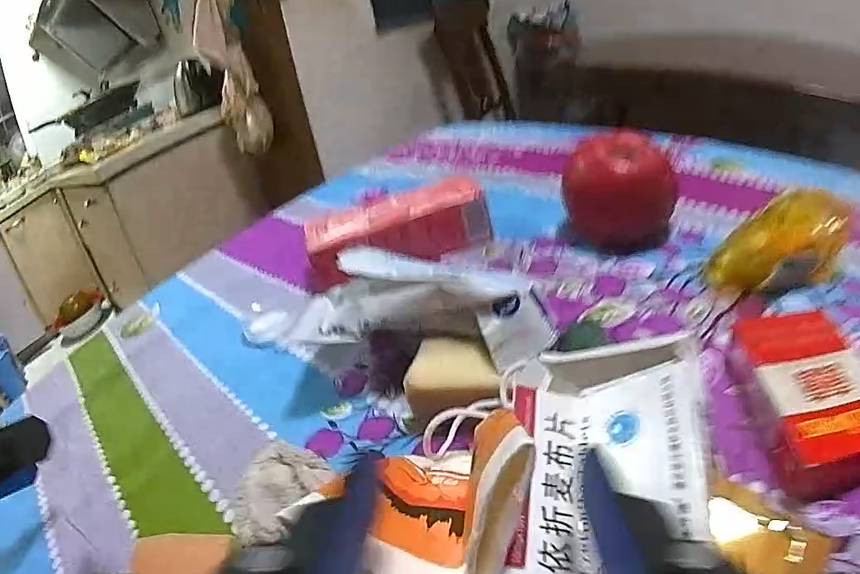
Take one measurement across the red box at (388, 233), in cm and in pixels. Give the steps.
Physical size ≈ 13.7 cm
Endpoints: (308, 257), (485, 206)
Size in pixels = √((485 - 308)² + (257 - 206)²) = 184 px
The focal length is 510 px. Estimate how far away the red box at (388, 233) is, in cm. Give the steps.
Distance = focal length · physical size / size in pixels = 510 · 13.7 / 184 = 38.0 cm
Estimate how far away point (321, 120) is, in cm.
146.8
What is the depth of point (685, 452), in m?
0.148
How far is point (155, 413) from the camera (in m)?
0.291
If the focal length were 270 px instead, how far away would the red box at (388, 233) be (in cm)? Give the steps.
Distance = focal length · physical size / size in pixels = 270 · 13.7 / 184 = 20.1 cm
